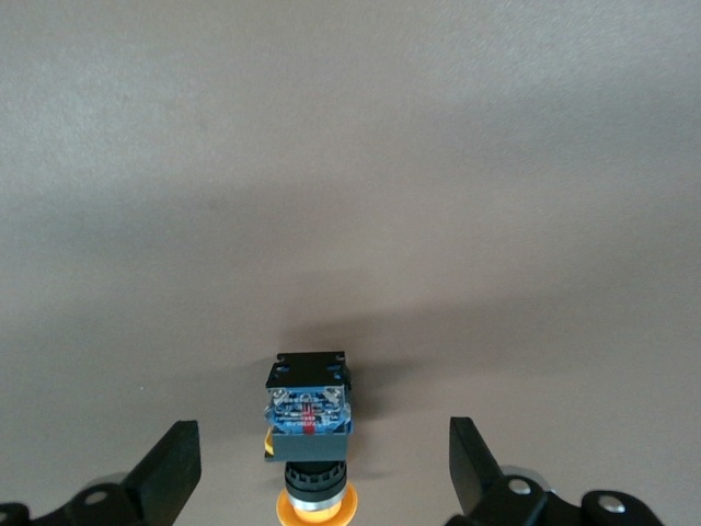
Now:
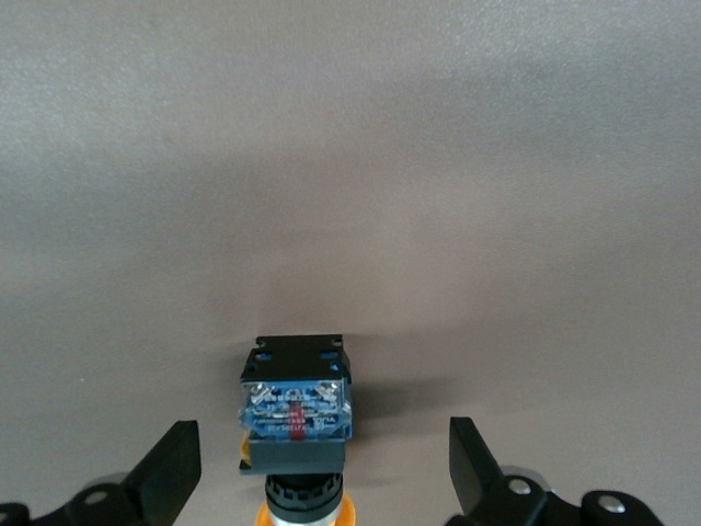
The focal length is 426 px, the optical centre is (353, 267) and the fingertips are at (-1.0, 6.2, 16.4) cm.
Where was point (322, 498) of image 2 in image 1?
[329, 481]
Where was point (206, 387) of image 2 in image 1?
[238, 390]
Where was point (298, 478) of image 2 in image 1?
[310, 465]
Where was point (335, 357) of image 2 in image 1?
[338, 369]
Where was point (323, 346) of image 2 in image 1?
[329, 361]
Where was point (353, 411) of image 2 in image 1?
[352, 410]
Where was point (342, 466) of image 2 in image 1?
[345, 455]
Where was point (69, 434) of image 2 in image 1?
[129, 431]
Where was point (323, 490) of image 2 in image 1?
[330, 475]
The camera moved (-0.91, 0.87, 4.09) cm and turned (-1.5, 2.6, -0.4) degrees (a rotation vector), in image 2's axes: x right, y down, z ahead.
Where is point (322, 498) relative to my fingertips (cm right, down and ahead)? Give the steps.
Same point in image 1: (329, 481)
Lens distortion: small
With the camera's turn undone = (329, 481) rotated by (1.5, -2.6, 0.4) degrees = (309, 468)
Parallax in y = 468 − 498 = -30 px
Pixels from centre = 468 − 267 = 201 px
Depth = (focal length × move down − pixels from centre × move ahead) / parallax = (426 × 0.87 − 201 × 4.09) / (-30) = (370.62 − 822.09) / (-30) = -451.47 / (-30) = 15.0 cm
Right of the camera = (x − centre x) × depth / focal length = (322 − 353) × 15.0 / 426 = -1.1 cm
Down from the camera = (y − centre y) × depth / focal length = (498 − 267) × 15.0 / 426 = 8.1 cm
From the fingertips = (right, down, depth) − fingertips = (-1.1, 8.1, 15.0) − (-1.0, 6.2, 16.4) = (-0.1, 1.9, -1.4) cm
Is that point where the fingertips would close? no
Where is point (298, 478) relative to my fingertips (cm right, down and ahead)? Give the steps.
Same point in image 1: (310, 465)
Lens distortion: small
With the camera's turn undone = (310, 465) rotated by (1.5, -2.6, 0.4) degrees = (290, 452)
Parallax in y = 452 − 478 = -26 px
Pixels from centre = 452 − 267 = 185 px
Depth = (focal length × move down − pixels from centre × move ahead) / parallax = (426 × 0.87 − 185 × 4.09) / (-26) = (370.62 − 756.65) / (-26) = -386.03 / (-26) = 14.8 cm
Right of the camera = (x − centre x) × depth / focal length = (298 − 353) × 14.8 / 426 = -1.9 cm
Down from the camera = (y − centre y) × depth / focal length = (478 − 267) × 14.8 / 426 = 7.3 cm
From the fingertips = (right, down, depth) − fingertips = (-1.9, 7.3, 14.8) − (-1.0, 6.2, 16.4) = (-0.9, 1.1, -1.6) cm
Is that point where the fingertips would close? yes
